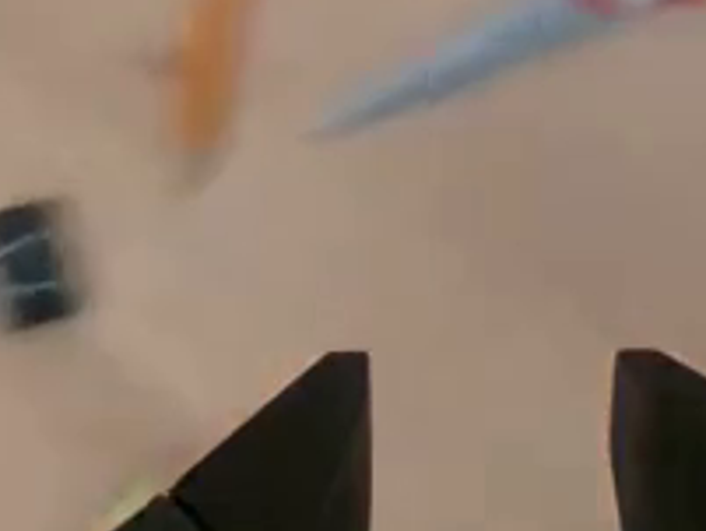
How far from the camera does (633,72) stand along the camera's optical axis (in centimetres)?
28.8

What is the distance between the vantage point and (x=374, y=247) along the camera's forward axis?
0.304 meters

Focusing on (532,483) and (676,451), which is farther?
(532,483)

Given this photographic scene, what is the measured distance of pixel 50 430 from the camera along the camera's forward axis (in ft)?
1.063

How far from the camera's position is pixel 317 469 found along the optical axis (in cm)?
7.9

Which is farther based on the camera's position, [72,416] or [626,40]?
[72,416]

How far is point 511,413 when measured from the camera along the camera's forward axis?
30.5 cm

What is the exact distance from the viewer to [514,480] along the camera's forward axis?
1.009 feet

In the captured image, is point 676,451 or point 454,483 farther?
point 454,483

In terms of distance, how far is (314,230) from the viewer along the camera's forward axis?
30.6cm

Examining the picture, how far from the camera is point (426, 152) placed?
0.980 ft

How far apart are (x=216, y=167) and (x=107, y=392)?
7.0 centimetres

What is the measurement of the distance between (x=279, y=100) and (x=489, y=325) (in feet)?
0.269

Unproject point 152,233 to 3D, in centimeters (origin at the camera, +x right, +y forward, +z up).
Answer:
(-5.5, 31.2, 0.9)

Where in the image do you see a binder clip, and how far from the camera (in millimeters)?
[26, 261], 312 millimeters

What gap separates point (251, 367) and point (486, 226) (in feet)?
0.246

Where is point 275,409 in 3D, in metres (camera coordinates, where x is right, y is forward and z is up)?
(-0.006, 0.090, -0.011)

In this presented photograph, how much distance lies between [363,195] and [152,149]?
59 mm
